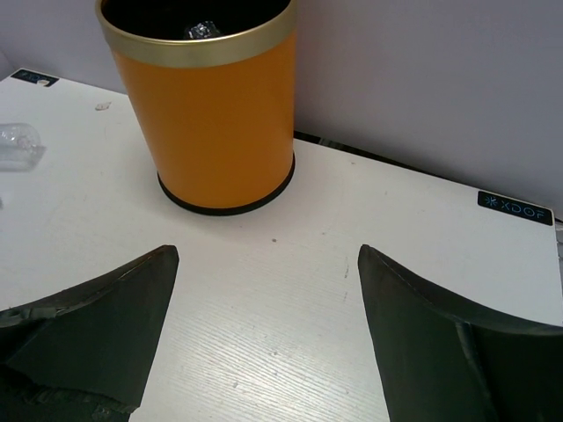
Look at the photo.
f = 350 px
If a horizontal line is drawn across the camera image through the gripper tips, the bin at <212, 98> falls above it.
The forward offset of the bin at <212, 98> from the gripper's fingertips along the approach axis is 25.2cm.
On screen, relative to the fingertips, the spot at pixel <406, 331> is lower.
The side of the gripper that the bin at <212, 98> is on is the left.
